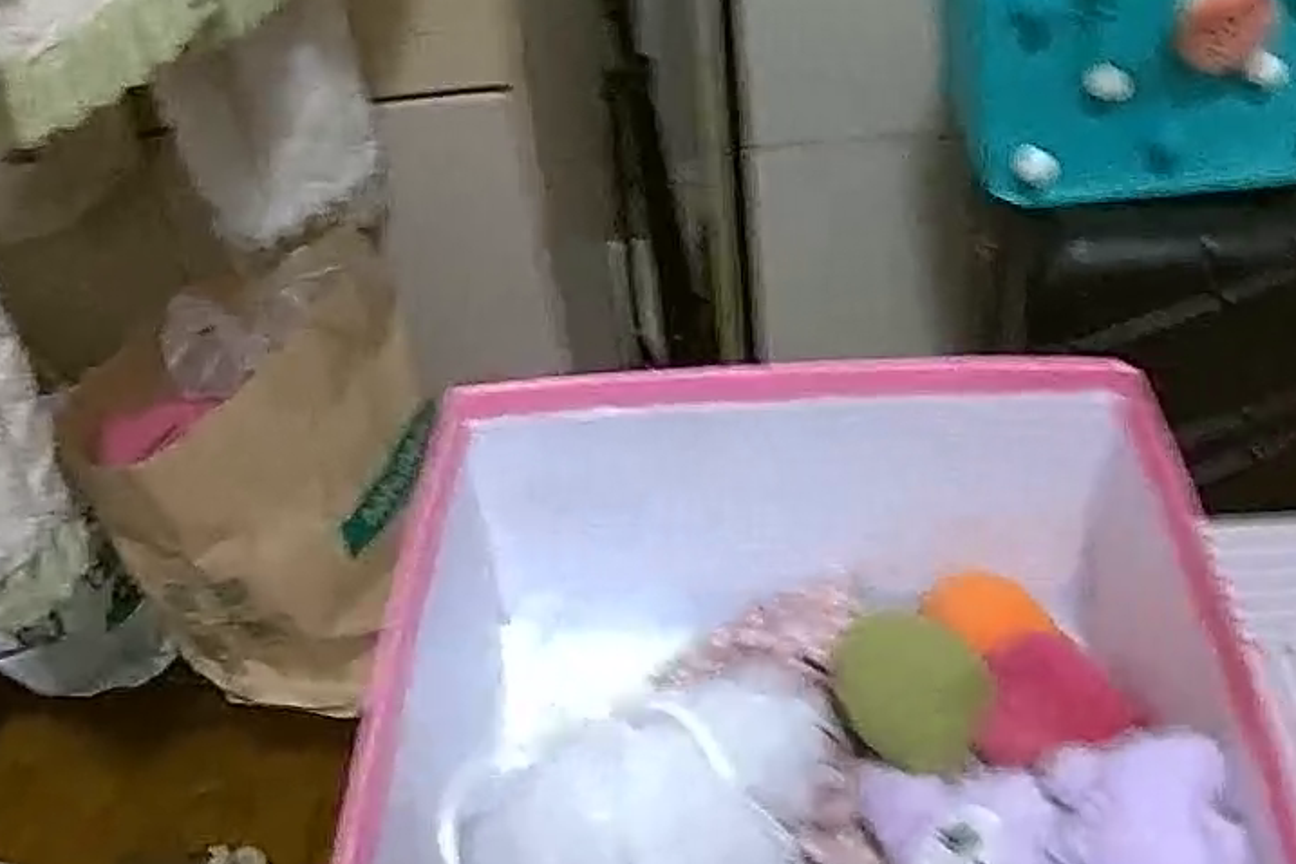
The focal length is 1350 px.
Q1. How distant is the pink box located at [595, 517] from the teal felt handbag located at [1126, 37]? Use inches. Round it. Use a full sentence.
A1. As the crow flies, the teal felt handbag located at [1126, 37] to the pink box located at [595, 517] is 25 in.

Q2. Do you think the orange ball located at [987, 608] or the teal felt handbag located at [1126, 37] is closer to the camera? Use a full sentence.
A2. Comparing the orange ball located at [987, 608] and the teal felt handbag located at [1126, 37], the smaller distance from the camera belongs to the orange ball.

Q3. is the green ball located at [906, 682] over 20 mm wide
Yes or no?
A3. Yes

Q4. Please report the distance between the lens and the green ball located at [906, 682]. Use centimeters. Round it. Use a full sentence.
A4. Relative to the camera, the green ball located at [906, 682] sits at a depth of 38 cm.

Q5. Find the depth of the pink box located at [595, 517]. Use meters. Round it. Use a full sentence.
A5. The pink box located at [595, 517] has a depth from the camera of 0.43 m.

